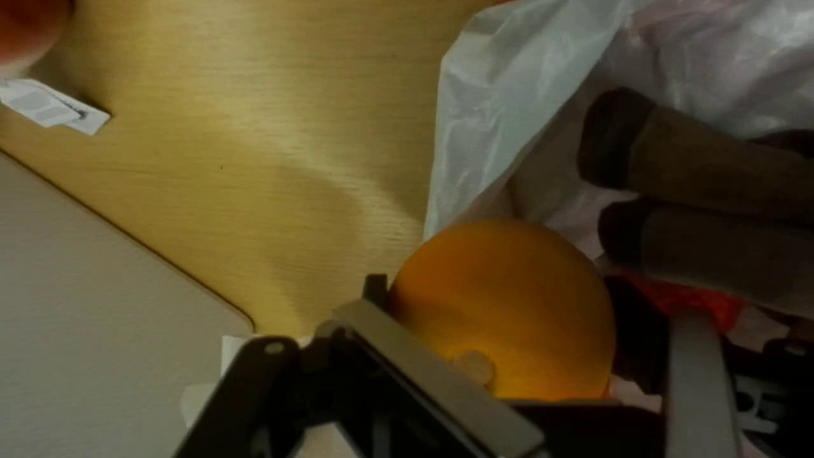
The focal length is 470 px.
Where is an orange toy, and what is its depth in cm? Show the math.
Pixel: (498, 293)
Endpoints: (426, 243), (609, 374)
Size in pixels = √((609 - 426)² + (374 - 243)²) = 225 px
Real size ≈ 6.4 cm
Distance = focal length × real size / size in pixels = 470 × 6.4 / 225 = 13.4 cm
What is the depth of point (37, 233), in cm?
32.5
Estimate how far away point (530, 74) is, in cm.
16.2
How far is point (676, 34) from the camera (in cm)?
15.6
